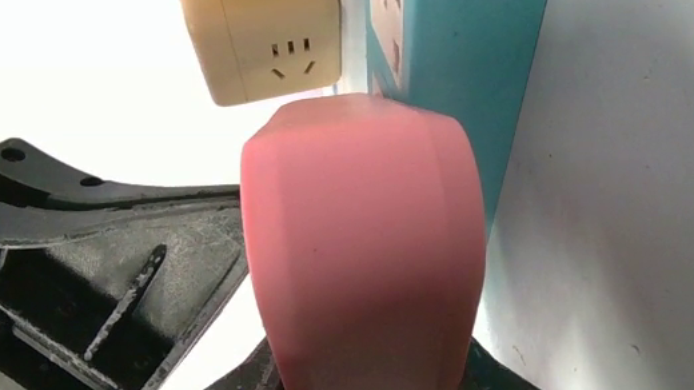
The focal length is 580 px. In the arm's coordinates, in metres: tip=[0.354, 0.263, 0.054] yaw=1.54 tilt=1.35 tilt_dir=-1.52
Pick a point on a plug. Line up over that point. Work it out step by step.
Plug: at (260, 2)
Going straight down, the gripper lands at: (553, 291)
Error right in the image ≈ -0.133 m
Error up in the image ≈ 0.014 m
Image right, in the arm's axes = (cos(yaw), sin(yaw)) = (cos(1.54), sin(1.54)) = (0.031, 1.000)
Image up, in the arm's axes = (-sin(yaw), cos(yaw)) = (-1.000, 0.031)
Move = error right * image right + error up * image up = -0.133 * (0.031, 1.000) + 0.014 * (-1.000, 0.031) = (-0.018, -0.133) m
Goal = tip + move = (0.354, 0.263) + (-0.018, -0.133) = (0.336, 0.130) m
Distance to move = sqrt((-0.018)^2 + (-0.133)^2) = 0.134 m
Lined up already (within 0.02 m)? 0.134 >= 0.02, so no
